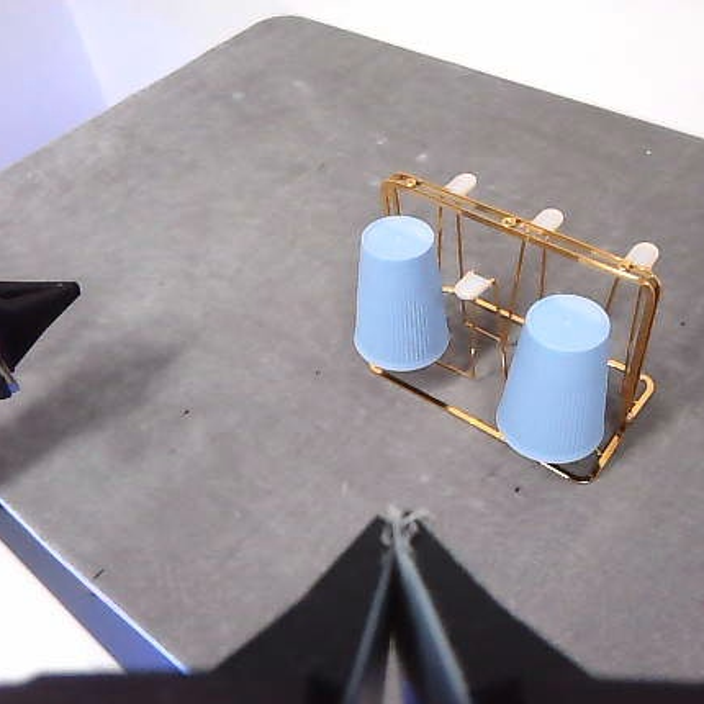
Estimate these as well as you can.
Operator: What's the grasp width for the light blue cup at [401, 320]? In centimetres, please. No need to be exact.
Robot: 6
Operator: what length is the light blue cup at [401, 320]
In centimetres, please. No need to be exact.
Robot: 12
